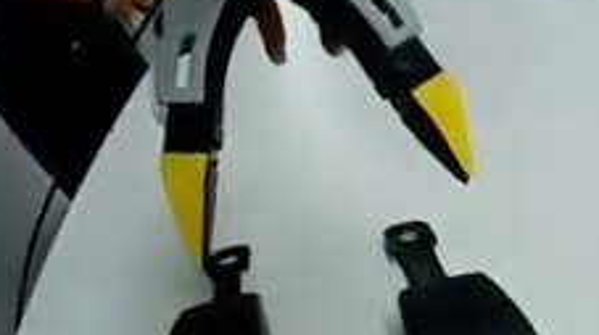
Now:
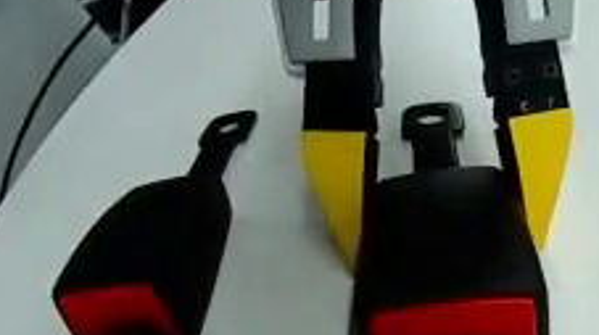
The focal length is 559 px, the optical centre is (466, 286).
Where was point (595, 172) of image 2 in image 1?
[525, 255]
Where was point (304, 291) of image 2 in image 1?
out of view
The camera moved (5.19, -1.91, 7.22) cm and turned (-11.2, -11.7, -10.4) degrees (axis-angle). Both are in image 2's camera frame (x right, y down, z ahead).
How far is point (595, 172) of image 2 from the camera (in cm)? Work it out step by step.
In image 1: (525, 255)
Lens distortion: small
Corrected for the turn = (525, 255) rotated by (11.2, 11.7, 10.4) degrees = (663, 162)
Shift in x = 663 - 595 = 68 px
Pixels from centre = 663 - 466 = 197 px
Depth = (focal length · move right - pixels from centre · move ahead) / shift = (559 · 5.19 - 197 · 7.22) / 68 = (2901.21 - 1422.34) / 68 = 1478.87 / 68 = 21.7 cm
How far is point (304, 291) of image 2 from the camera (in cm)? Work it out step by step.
In image 1: out of view, so can't triangulate
Depth by eye ≈ 18.5 cm
